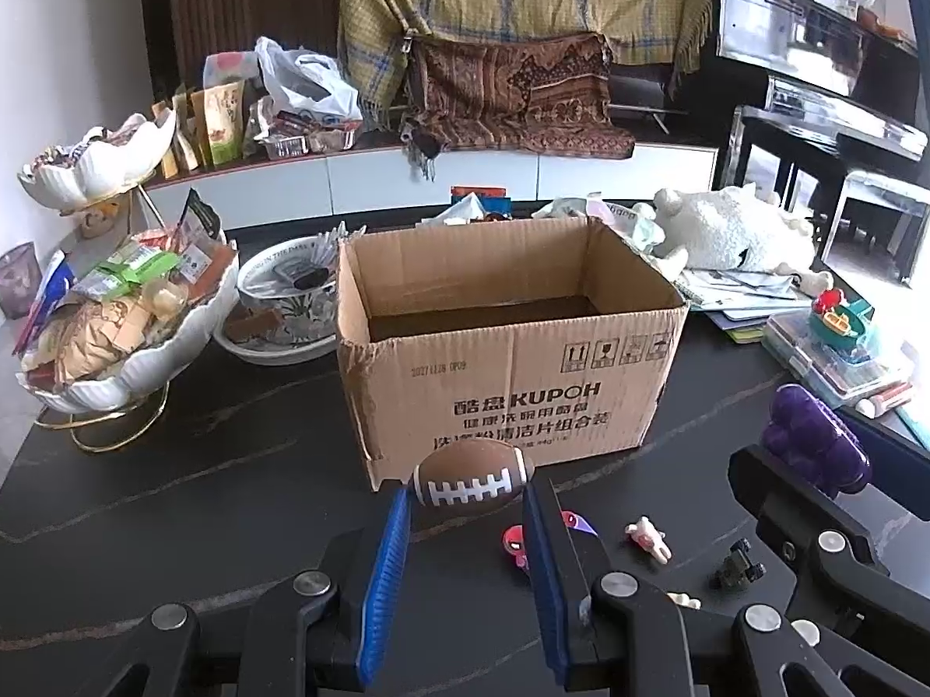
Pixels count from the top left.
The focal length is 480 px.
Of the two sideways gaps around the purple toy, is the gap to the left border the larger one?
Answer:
yes
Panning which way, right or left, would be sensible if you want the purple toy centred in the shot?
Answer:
right
